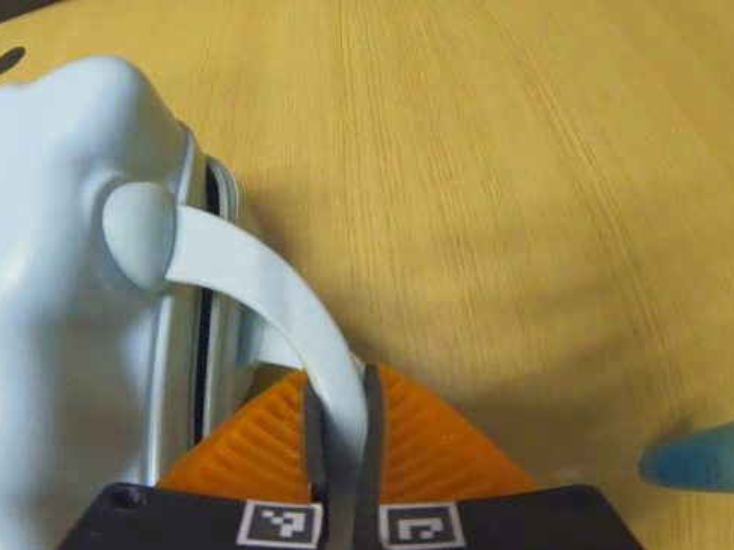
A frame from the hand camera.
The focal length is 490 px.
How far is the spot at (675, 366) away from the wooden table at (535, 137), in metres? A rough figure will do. 0.18
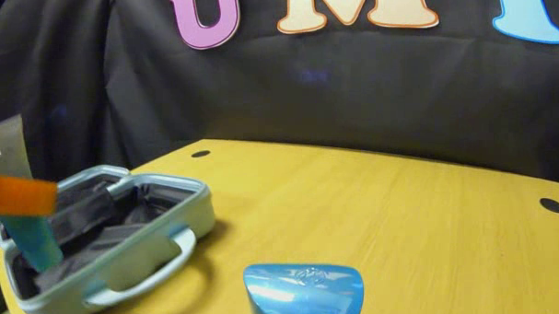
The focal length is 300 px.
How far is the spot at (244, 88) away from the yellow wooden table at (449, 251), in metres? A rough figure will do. 0.65
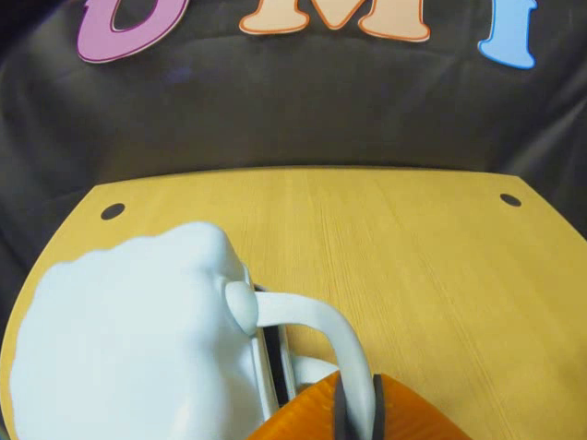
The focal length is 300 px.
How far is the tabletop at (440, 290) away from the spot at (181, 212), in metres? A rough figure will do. 0.44
